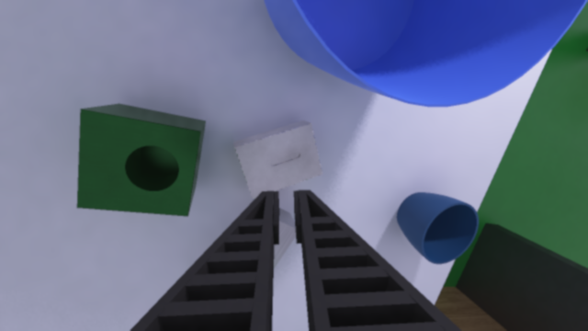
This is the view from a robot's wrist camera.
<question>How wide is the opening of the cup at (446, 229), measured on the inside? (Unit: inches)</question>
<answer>3.2</answer>
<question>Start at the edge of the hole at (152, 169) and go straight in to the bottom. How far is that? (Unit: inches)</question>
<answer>1.5</answer>
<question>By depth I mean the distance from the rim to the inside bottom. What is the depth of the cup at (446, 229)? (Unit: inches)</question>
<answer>2.3</answer>
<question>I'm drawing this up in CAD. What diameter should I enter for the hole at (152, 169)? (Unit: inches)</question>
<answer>1.4</answer>
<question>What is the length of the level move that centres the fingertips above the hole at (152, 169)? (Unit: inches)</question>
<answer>3.0</answer>
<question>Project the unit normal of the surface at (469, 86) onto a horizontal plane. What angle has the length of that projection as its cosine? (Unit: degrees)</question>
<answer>9</answer>
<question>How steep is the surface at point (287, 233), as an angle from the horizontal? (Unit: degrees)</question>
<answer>0</answer>
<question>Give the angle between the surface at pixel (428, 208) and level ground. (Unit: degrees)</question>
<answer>85</answer>
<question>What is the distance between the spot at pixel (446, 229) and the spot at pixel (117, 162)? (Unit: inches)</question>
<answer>15.5</answer>
